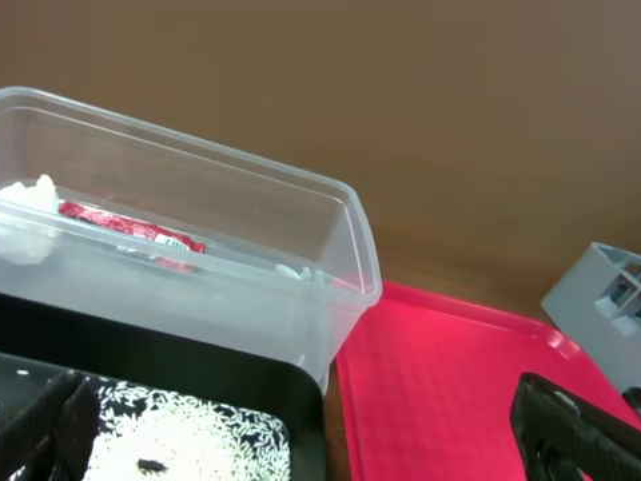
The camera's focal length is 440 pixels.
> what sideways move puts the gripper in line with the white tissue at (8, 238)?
Should be 6.5 inches to the left.
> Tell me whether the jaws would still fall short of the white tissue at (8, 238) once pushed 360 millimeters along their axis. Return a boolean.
False
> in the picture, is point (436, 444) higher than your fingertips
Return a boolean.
False.
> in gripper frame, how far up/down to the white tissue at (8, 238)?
Shift 1.3 inches down.
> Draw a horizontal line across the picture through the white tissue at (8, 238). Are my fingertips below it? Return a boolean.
True.
